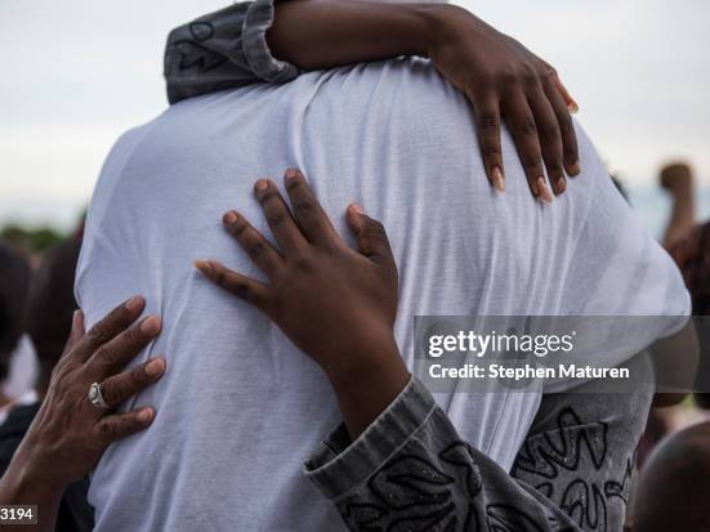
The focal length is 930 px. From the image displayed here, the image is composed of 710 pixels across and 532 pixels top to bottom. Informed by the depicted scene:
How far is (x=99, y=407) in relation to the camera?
4.62 ft

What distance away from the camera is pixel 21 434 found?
2.37 metres

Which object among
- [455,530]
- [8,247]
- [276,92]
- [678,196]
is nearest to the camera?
[455,530]

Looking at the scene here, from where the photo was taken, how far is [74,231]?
10.5 ft

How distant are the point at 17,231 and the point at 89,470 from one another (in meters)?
24.5

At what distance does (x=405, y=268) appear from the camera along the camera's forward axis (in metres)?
1.31

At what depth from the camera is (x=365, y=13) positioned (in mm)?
1410

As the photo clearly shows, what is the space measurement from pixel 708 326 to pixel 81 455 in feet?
5.03

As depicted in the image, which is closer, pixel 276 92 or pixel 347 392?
pixel 347 392

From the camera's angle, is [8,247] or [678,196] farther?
[678,196]

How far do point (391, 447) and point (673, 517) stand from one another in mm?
1422

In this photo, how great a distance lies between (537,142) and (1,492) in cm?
106

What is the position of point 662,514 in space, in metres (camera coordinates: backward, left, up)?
(-2.36, -0.78, -0.63)

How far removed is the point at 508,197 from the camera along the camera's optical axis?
1.32m

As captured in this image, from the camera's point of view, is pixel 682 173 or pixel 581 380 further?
pixel 682 173

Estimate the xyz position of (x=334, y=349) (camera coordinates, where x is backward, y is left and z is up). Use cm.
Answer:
(-120, 3, -11)

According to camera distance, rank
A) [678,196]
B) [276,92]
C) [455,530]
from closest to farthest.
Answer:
[455,530], [276,92], [678,196]

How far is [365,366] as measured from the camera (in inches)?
47.0

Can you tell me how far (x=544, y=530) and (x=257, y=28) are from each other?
845 mm

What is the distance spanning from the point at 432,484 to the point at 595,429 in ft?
1.01

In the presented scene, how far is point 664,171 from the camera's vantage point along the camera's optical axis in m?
5.64

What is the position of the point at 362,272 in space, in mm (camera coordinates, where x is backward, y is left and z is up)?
(-1238, -10, -9)

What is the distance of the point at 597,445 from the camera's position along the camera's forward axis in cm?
137
